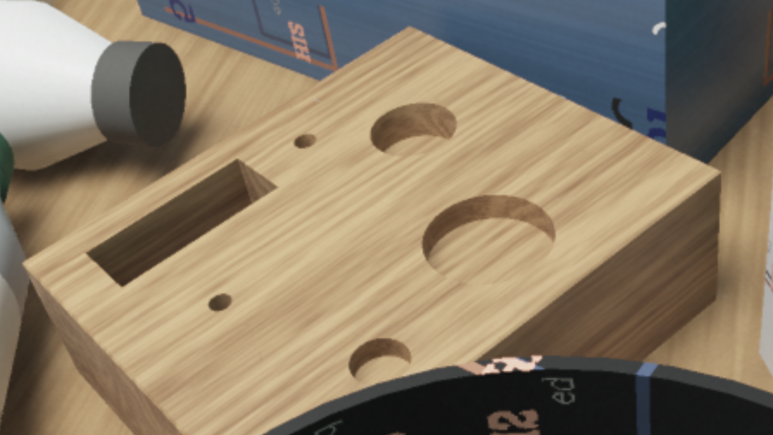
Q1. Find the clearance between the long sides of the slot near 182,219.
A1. 17 mm

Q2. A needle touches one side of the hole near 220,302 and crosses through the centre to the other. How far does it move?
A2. 5 mm

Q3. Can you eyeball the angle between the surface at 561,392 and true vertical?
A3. 0°

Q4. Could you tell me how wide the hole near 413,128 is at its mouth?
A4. 21 mm

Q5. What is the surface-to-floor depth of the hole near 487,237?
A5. 7 mm

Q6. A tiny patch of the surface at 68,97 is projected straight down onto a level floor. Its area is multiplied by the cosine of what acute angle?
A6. 64°

